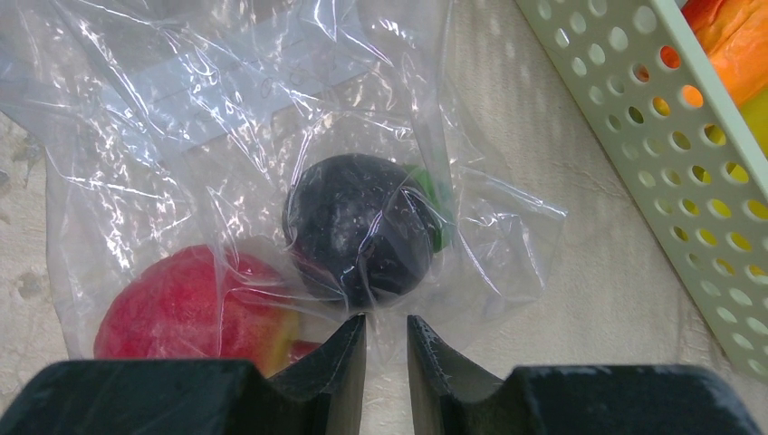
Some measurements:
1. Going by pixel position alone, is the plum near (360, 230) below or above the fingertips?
The plum near (360, 230) appears above the fingertips in the photo.
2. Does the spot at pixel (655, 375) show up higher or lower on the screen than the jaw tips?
The spot at pixel (655, 375) is lower in the image.
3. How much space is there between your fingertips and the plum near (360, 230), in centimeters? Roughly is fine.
Approximately 3 centimetres.
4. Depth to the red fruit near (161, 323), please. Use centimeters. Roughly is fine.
Its depth is about 14 centimetres.
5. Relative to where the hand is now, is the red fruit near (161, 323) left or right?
Left!
